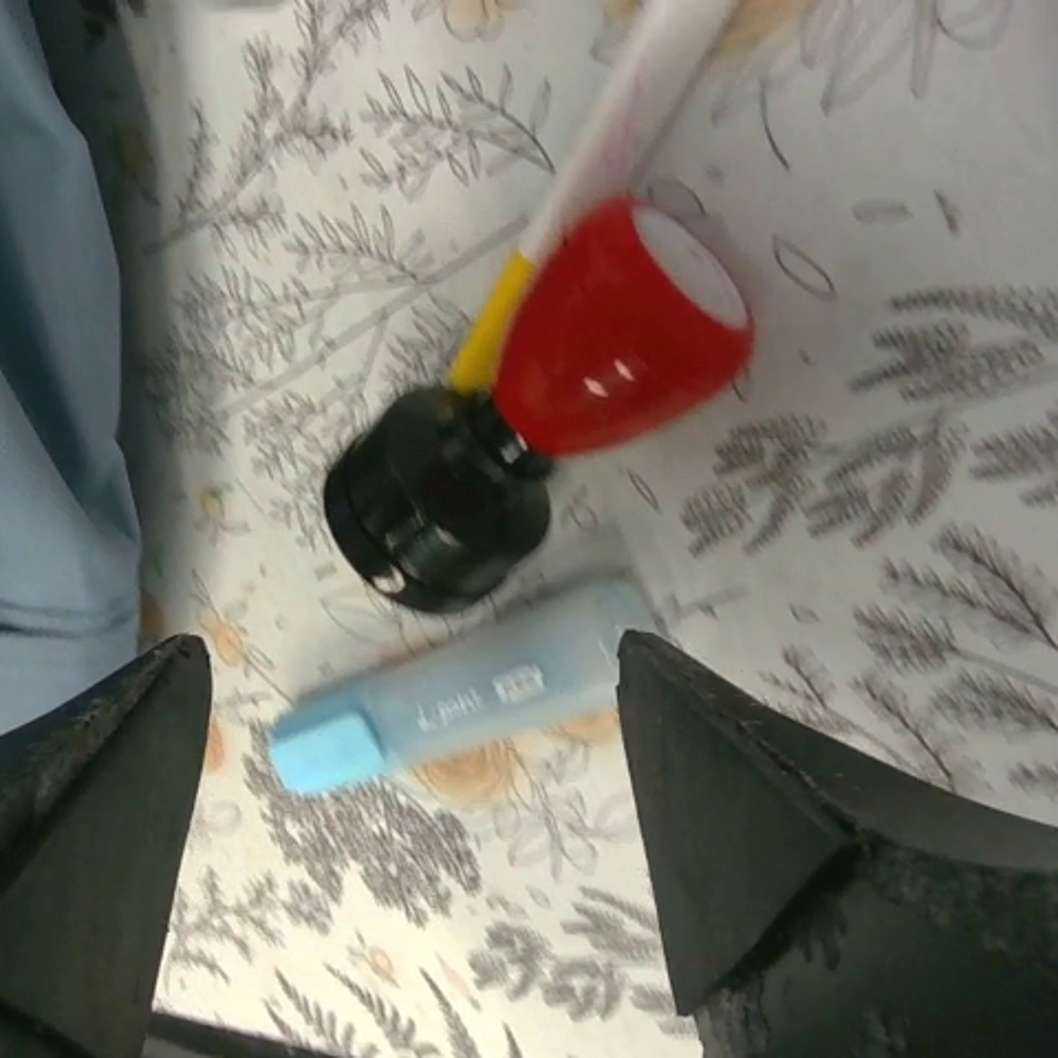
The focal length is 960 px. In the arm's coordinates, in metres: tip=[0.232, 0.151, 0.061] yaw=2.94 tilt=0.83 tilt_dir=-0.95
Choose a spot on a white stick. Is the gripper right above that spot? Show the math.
White stick: at (633, 100)
Where the gripper would land: (592, 553)
Error right in the image ≈ 0.004 m
Error up in the image ≈ 0.082 m
Image right, in the arm's axes = (cos(yaw), sin(yaw)) = (cos(2.94), sin(2.94)) = (-0.980, 0.200)
Image up, in the arm's axes = (-sin(yaw), cos(yaw)) = (-0.200, -0.980)
Move = error right × image right + error up × image up = 0.004 × (-0.980, 0.200) + 0.082 × (-0.200, -0.980) = (-0.020, -0.080) m
New position = tip + move = (0.232, 0.151) + (-0.020, -0.080) = (0.212, 0.071) m
Length of the move = √((-0.020)² + (-0.080)²) = 0.082 m
Lined up (within 0.02 m)? 0.082 ≥ 0.02, so no
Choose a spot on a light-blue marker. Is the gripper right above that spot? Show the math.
Light-blue marker: at (463, 710)
Where the gripper would land: (592, 553)
Error right in the image ≈ -0.021 m
Error up in the image ≈ -0.037 m
Image right, in the arm's axes = (cos(yaw), sin(yaw)) = (cos(2.94), sin(2.94)) = (-0.980, 0.200)
Image up, in the arm's axes = (-sin(yaw), cos(yaw)) = (-0.200, -0.980)
Move = error right × image right + error up × image up = -0.021 × (-0.980, 0.200) + (-0.037) × (-0.200, -0.980) = (0.028, 0.032) m
New position = tip + move = (0.232, 0.151) + (0.028, 0.032) = (0.260, 0.183) m
Length of the move = √(0.028² + 0.032²) = 0.043 m
Lined up (within 0.02 m)? 0.043 ≥ 0.02, so no
